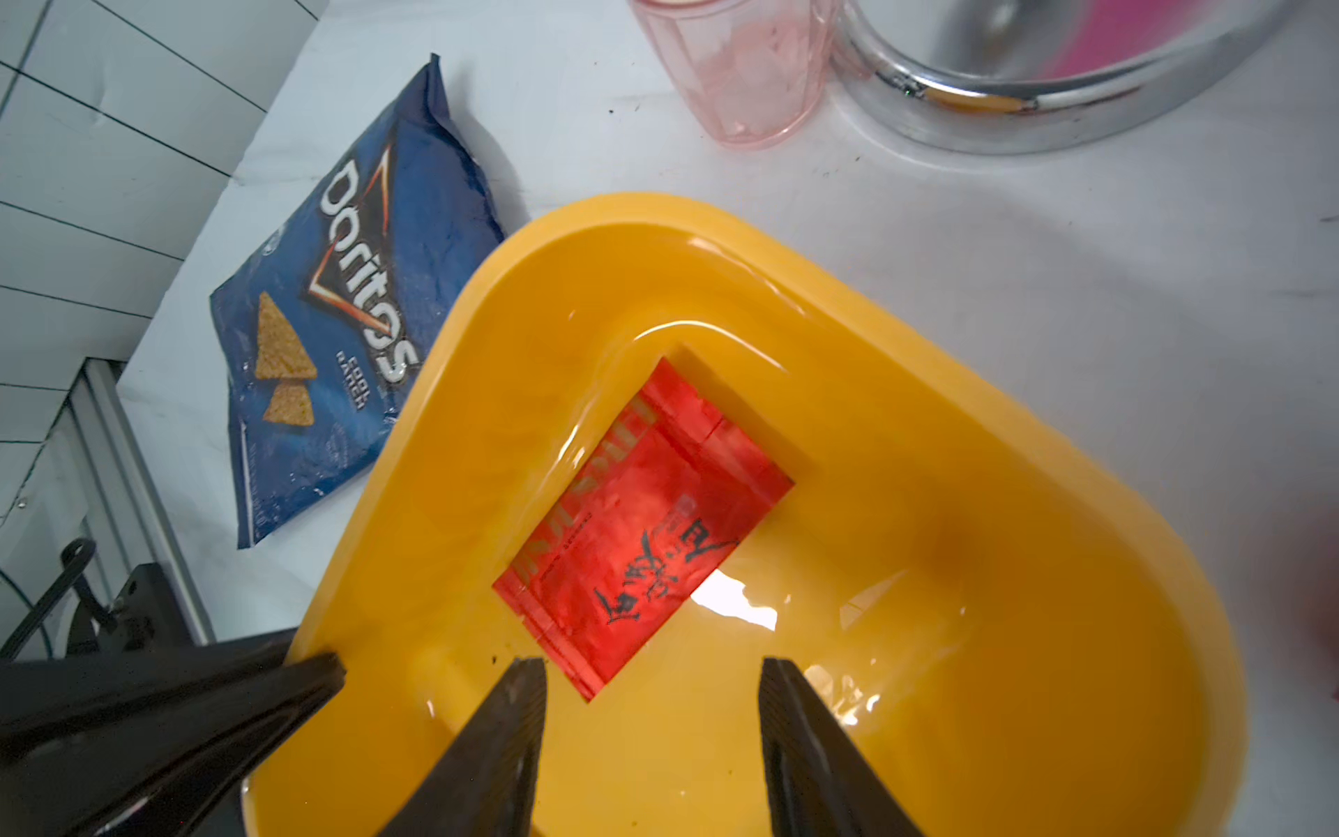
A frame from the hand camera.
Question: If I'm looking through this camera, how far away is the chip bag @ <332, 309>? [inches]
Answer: Roughly 10.2 inches

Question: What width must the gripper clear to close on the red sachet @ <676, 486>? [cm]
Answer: Roughly 5.1 centimetres

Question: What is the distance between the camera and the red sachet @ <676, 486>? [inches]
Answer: Roughly 5.8 inches

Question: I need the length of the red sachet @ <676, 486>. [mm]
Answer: Roughly 97 millimetres

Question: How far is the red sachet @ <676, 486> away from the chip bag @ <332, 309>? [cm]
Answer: Roughly 23.0 centimetres

